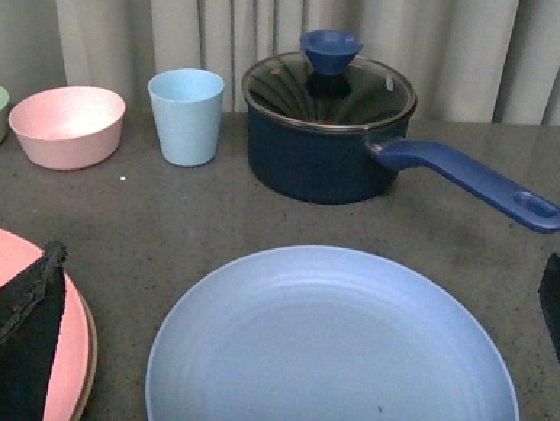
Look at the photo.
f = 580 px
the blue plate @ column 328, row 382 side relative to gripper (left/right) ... Right.
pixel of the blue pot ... column 325, row 148
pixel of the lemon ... No lemon in view.
